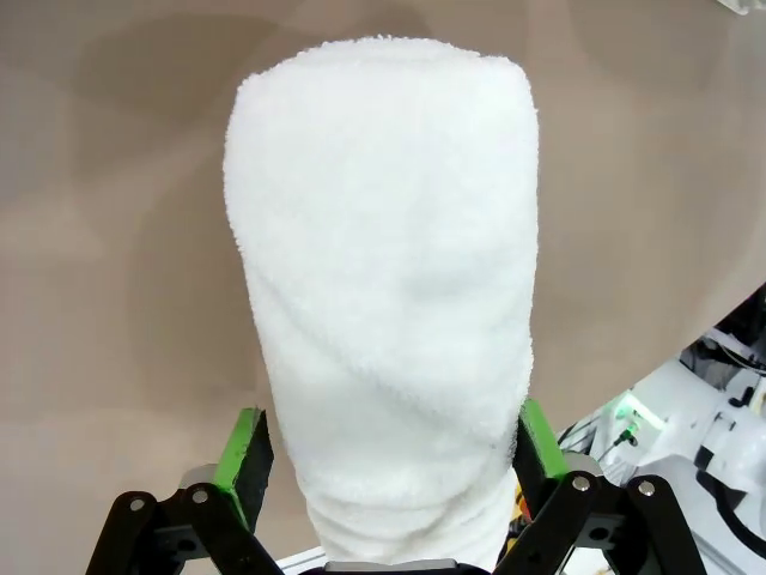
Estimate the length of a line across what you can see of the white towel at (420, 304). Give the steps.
True span ≈ 7.8 cm
Edges: (251, 304), (530, 304)
Apparent span = 530 - 251 = 279 px
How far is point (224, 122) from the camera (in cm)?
13.1
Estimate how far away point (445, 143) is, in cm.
9.1
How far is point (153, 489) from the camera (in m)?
0.163
